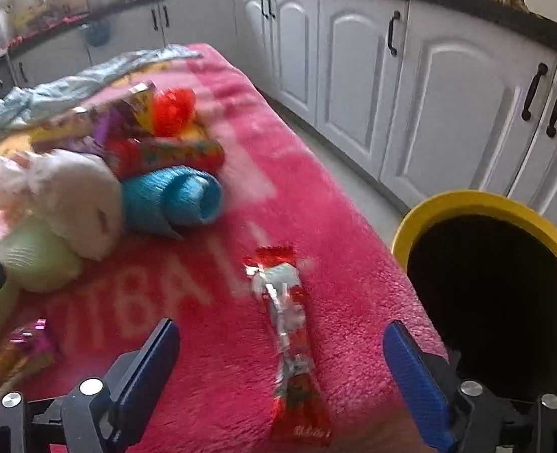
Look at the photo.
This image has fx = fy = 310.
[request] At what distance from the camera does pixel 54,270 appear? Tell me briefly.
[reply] 15.6cm, roughly.
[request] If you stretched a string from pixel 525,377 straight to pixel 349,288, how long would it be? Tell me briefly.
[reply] About 32.5cm apart.
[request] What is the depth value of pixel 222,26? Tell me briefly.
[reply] Looks like 145.9cm.
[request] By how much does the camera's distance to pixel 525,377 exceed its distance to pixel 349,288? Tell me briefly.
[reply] 9.2cm farther.
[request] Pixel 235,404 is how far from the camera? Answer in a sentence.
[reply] It's roughly 12.4cm from the lens.
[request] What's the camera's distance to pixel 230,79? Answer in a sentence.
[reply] The camera is 40.7cm from pixel 230,79.
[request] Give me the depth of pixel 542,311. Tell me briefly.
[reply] 26.7cm, roughly.
